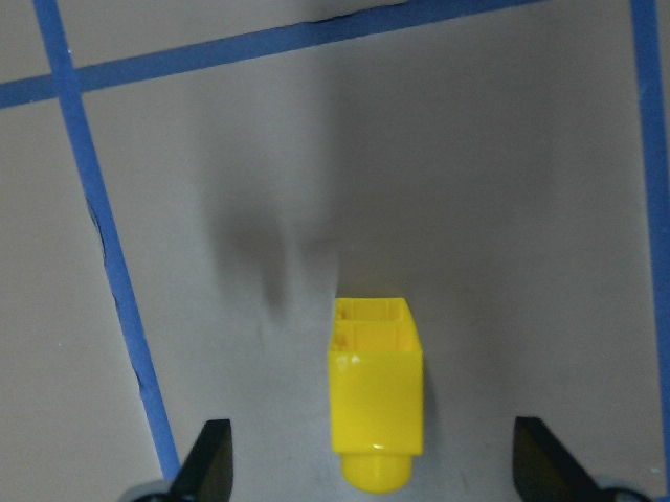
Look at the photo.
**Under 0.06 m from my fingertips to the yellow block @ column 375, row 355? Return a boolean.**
true

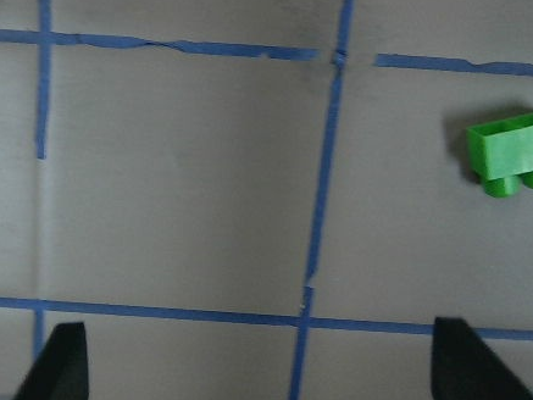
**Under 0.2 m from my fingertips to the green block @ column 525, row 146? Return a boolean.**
false

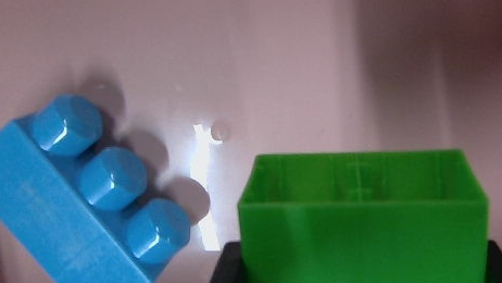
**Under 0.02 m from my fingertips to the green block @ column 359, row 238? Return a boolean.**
false

